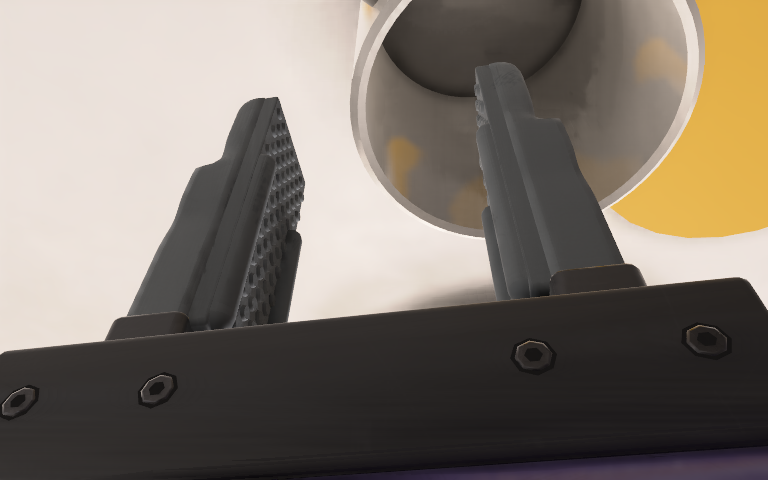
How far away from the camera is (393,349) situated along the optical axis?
0.214 ft

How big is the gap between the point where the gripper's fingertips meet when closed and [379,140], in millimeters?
17

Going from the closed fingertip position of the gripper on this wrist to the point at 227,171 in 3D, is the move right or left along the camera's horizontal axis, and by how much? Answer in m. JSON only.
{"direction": "left", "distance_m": 0.033}

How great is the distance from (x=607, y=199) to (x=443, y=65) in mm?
94

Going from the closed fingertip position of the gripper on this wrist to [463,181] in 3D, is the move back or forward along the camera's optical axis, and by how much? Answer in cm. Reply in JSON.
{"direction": "forward", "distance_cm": 4.2}

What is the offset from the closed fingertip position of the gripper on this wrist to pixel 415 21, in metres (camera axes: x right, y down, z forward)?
(0.012, -0.054, 0.066)

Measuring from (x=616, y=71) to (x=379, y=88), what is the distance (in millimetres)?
77

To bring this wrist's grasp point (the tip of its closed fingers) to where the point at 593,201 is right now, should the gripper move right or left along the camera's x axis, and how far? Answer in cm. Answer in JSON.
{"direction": "right", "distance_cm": 3.5}

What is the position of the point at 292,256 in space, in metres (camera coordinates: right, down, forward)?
(-0.021, 0.004, 0.132)

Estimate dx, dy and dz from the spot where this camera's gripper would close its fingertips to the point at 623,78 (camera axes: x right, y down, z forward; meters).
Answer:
(0.075, -0.021, 0.028)

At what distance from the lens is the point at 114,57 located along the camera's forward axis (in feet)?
0.75

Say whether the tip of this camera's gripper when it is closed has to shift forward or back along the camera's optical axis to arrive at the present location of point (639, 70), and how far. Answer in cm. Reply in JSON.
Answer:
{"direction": "forward", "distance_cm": 1.8}

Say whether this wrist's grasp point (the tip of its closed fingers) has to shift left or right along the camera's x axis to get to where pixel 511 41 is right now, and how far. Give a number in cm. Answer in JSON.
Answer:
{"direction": "right", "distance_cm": 5.0}

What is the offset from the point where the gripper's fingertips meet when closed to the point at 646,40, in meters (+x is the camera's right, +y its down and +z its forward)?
(0.075, -0.028, 0.012)

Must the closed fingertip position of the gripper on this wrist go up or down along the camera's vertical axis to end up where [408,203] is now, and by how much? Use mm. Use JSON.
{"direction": "down", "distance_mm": 19}

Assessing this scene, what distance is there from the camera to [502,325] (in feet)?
0.21

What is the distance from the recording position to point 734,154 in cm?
25.4

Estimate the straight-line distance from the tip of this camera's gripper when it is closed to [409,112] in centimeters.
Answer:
6.2

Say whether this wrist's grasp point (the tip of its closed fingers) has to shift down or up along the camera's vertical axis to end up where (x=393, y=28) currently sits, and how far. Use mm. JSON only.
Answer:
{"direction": "up", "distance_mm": 52}

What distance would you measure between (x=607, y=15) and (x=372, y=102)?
0.285 ft
